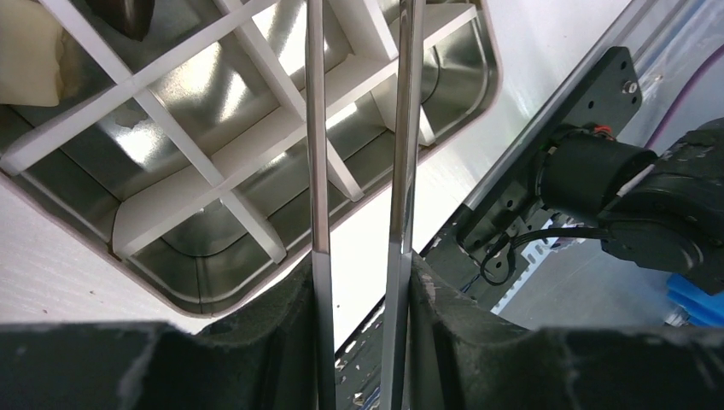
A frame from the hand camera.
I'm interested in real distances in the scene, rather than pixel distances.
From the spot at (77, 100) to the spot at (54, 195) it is 1.7 in.
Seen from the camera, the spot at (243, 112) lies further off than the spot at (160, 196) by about 0.9 in.
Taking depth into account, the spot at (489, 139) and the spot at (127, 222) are 8.9 in apart.
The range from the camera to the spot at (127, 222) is 5.8 in.
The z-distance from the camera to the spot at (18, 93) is 5.0 in.
